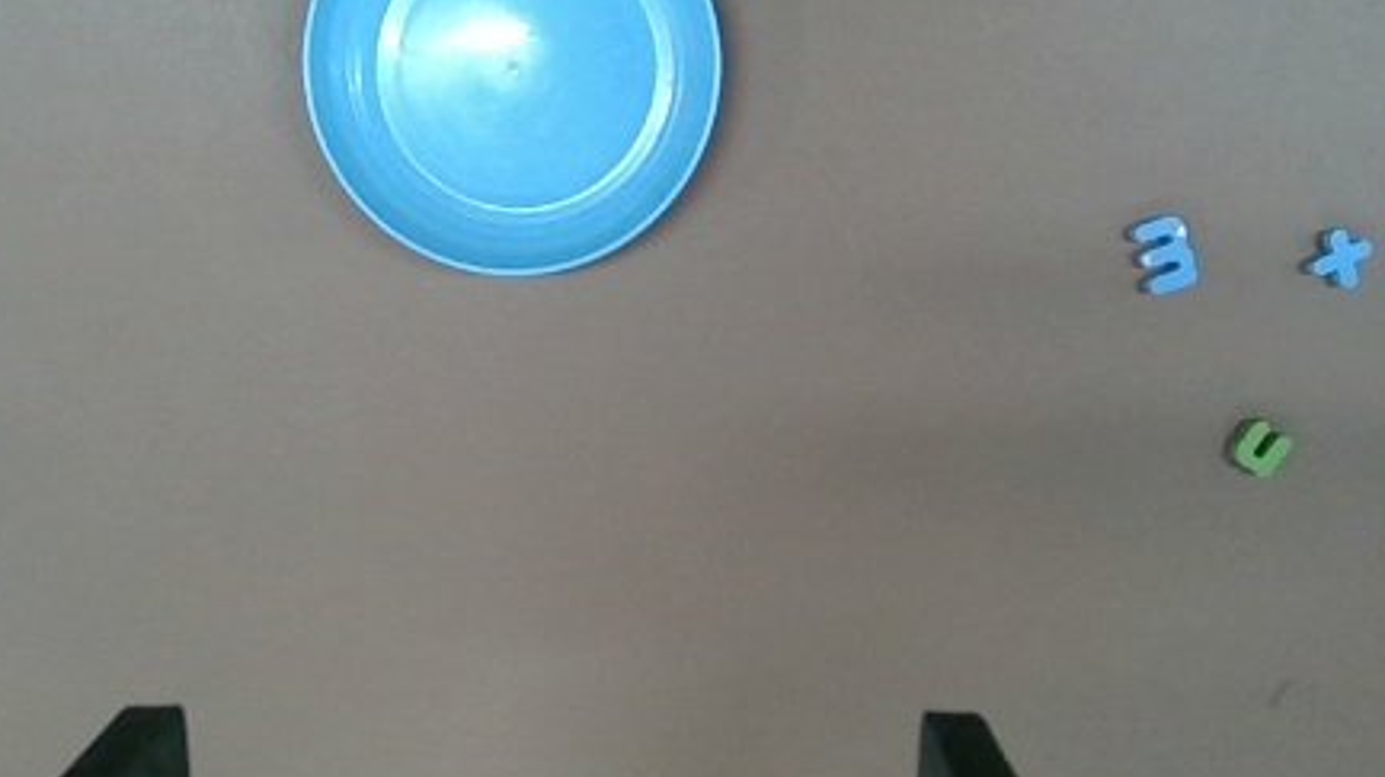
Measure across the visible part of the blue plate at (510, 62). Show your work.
Actual size ≈ 19.7 cm
Edges: (305, 62), (718, 62)
Apparent size = 718 − 305 = 413 px
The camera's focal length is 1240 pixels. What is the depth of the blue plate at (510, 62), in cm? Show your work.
Distance from the camera = focal length × actual size / apparent size = 1240 × 19.7 / 413 = 59.1 cm
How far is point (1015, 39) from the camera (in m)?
0.603
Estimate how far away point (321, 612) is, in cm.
65.8
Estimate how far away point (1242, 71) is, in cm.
60.3
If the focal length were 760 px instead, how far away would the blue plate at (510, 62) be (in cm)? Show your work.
Distance from the camera = focal length × actual size / apparent size = 760 × 19.7 / 413 = 36.3 cm
